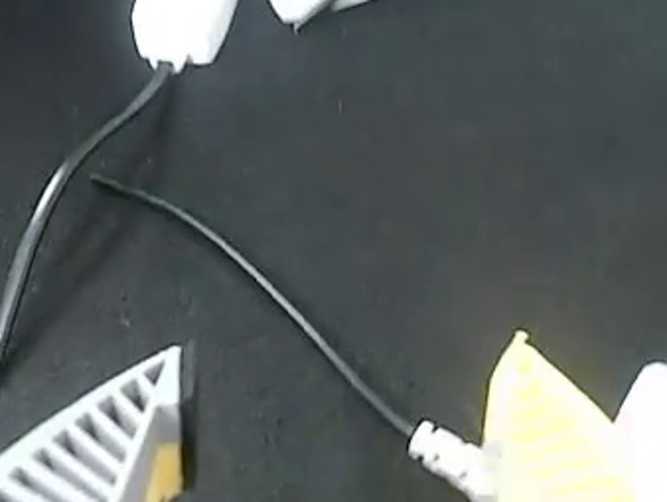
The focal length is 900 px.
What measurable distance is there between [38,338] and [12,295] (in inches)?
0.57

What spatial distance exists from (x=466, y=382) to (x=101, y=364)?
0.097 metres

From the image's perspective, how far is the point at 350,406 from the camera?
0.235 m

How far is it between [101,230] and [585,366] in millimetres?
140

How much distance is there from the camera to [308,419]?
0.232m

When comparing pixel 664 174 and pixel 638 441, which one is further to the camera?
pixel 664 174

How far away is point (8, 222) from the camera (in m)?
0.265

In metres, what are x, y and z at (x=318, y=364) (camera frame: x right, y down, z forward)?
(-0.004, 0.030, 0.241)

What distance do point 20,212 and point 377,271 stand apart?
0.360ft

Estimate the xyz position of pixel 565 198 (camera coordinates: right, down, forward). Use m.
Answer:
(0.067, -0.015, 0.271)

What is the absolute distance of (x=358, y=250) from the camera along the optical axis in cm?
26.0

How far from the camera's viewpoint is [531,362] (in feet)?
0.420

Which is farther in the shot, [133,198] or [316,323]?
[133,198]

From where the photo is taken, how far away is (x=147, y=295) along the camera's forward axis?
25.1 cm

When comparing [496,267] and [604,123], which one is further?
[604,123]

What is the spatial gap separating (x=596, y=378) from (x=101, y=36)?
195 millimetres

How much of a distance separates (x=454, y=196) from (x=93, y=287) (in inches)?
4.30

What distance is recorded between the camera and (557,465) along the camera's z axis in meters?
0.106

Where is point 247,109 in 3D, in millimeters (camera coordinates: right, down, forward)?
(-28, -46, 289)

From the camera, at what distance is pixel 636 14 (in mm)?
311

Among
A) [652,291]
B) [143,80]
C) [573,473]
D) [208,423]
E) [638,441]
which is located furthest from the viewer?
[143,80]

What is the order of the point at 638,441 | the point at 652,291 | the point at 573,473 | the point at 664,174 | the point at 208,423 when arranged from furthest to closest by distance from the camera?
the point at 664,174 > the point at 652,291 > the point at 208,423 > the point at 638,441 > the point at 573,473

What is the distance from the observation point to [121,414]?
111 mm
